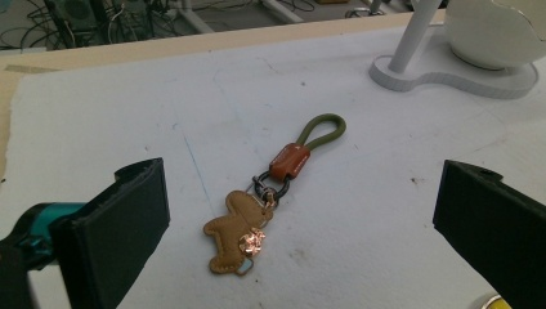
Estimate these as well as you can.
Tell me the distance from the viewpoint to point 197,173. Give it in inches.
Estimated at 8.8 inches.

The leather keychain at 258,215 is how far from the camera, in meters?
About 0.195 meters.

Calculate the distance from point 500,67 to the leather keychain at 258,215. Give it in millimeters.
Roughly 369 millimeters in a straight line.

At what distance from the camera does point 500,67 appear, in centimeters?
About 35.0 centimeters from the camera.

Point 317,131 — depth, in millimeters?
Roughly 270 millimeters.

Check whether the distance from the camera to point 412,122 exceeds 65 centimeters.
No

